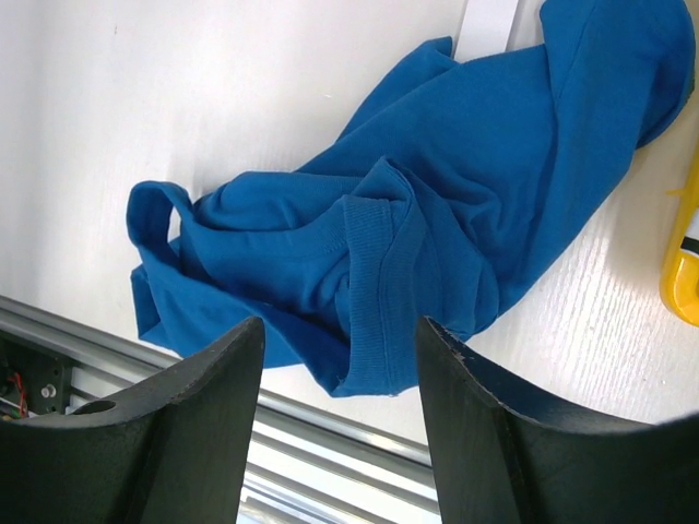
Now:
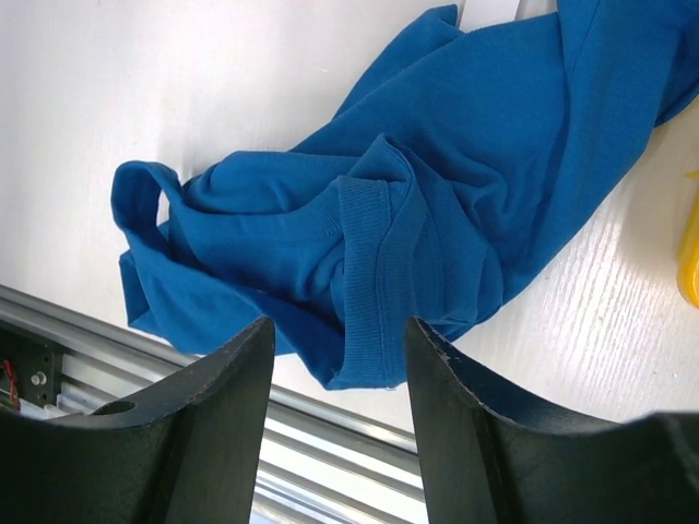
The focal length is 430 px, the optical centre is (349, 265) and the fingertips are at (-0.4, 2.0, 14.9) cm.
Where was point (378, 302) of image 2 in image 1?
[382, 313]
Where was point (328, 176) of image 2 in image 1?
[332, 195]
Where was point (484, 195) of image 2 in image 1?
[480, 213]
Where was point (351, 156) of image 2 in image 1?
[354, 176]
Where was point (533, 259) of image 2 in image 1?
[526, 272]
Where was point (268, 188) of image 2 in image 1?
[275, 206]
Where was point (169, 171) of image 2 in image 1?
[181, 190]
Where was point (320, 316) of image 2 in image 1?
[325, 327]
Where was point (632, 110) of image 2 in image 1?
[615, 134]
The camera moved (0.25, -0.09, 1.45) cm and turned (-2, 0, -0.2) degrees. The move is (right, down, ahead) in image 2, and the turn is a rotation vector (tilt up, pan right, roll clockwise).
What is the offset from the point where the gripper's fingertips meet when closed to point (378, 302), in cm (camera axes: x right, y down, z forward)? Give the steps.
Match in image 1: (382, 313)
Lens distortion: small
With the camera's turn undone = (382, 313) rotated by (2, 0, 0.2) degrees = (382, 298)
Parallax in x = 382 - 378 = 4 px, too small to triangulate
Estimated depth ≈ 20.8 cm
Right of the camera = (x - centre x) × depth / focal length = (378 - 349) × 20.8 / 430 = 1.4 cm
Down from the camera = (y - centre y) × depth / focal length = (302 - 265) × 20.8 / 430 = 1.8 cm
Offset = (right, down, depth) - fingertips = (1.4, 1.8, 20.8) - (-0.4, 2.0, 14.9) = (1.8, -0.2, 5.9) cm
If I closed now, would that point be between the fingertips? no
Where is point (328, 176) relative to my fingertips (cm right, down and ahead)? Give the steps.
Match in image 1: (332, 195)
Lens distortion: small
With the camera's turn undone = (332, 195) rotated by (2, 0, 0.2) degrees = (332, 179)
Parallax in x = 332 - 328 = 4 px, too small to triangulate
Estimated depth ≈ 24.9 cm
Right of the camera = (x - centre x) × depth / focal length = (328 - 349) × 24.9 / 430 = -1.2 cm
Down from the camera = (y - centre y) × depth / focal length = (176 - 265) × 24.9 / 430 = -5.2 cm
Offset = (right, down, depth) - fingertips = (-1.2, -5.2, 24.9) - (-0.4, 2.0, 14.9) = (-0.8, -7.2, 10.0) cm
If I closed now, would that point be between the fingertips? no
